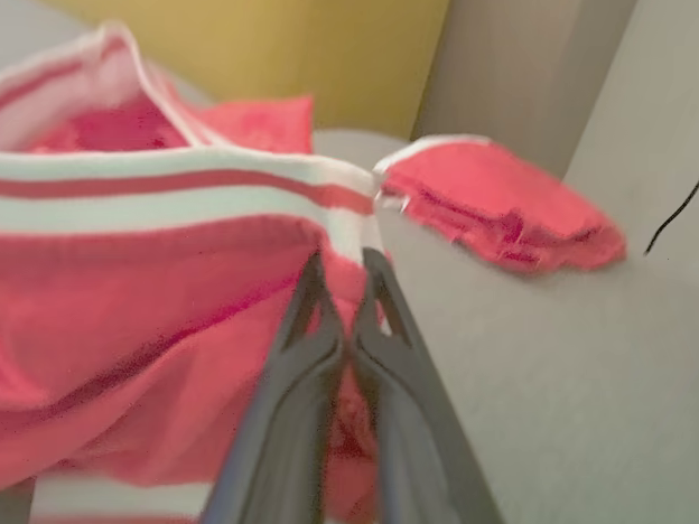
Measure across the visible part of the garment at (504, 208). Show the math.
Real size ≈ 18.4 cm
Endpoints: (401, 151), (604, 264)
Size in the image = √((604 − 401)² + (264 − 151)²) = 232 px
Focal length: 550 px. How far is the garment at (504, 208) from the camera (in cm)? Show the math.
Depth = focal length × real size / size in the image = 550 × 18.4 / 232 = 43.6 cm
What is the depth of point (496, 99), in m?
0.846
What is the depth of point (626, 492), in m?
0.249
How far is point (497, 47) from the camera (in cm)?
82.5
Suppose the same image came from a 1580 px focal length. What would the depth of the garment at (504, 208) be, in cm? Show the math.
Depth = focal length × real size / size in the image = 1580 × 18.4 / 232 = 125.3 cm
